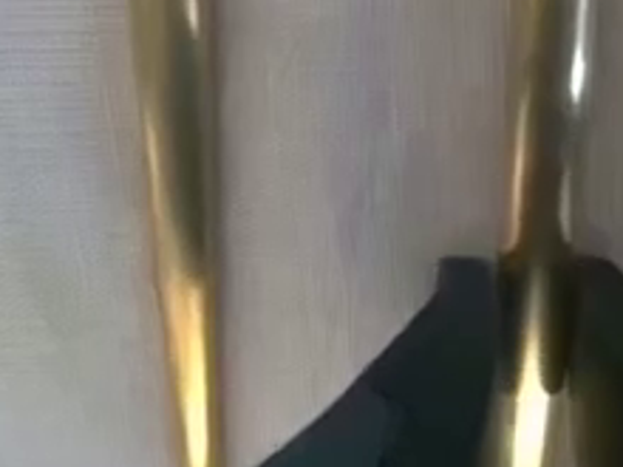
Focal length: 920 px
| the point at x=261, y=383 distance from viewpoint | 11.1 cm |
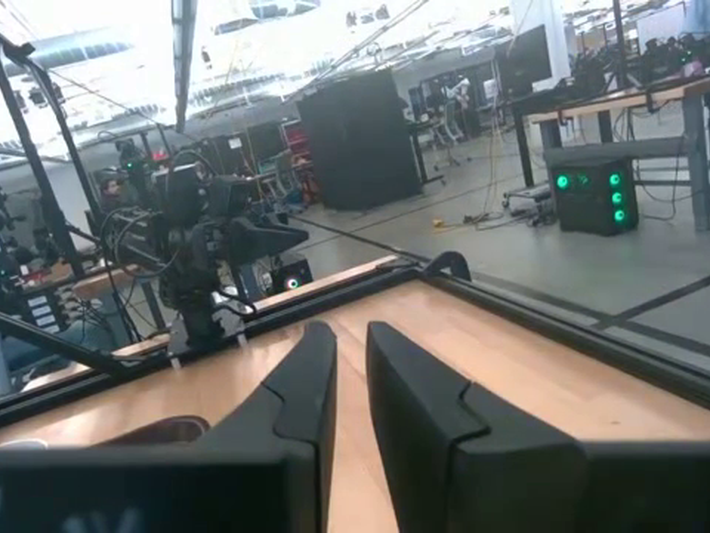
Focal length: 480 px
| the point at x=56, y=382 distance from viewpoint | 72.7 cm |
